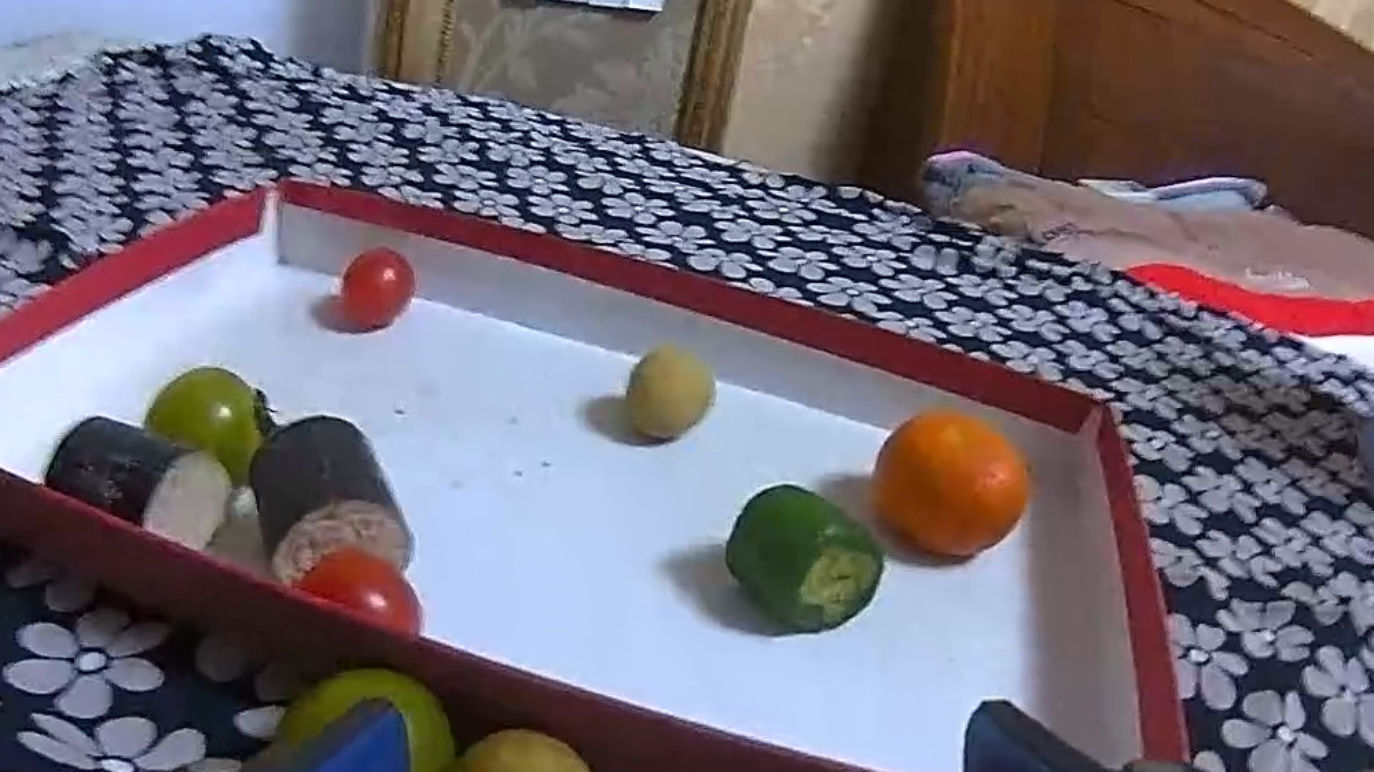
- If the aim is to nudge the small orange at 950,484 so it ends up further from the round yellow fruit at 667,392, should the gripper contact the small orange at 950,484 on its right or left side from the camera's perspective?
= left
- Suppose a coordinate system puts the small orange at 950,484 at a lower x than the round yellow fruit at 667,392. Toward which image side, left or right, does x increase?
= left
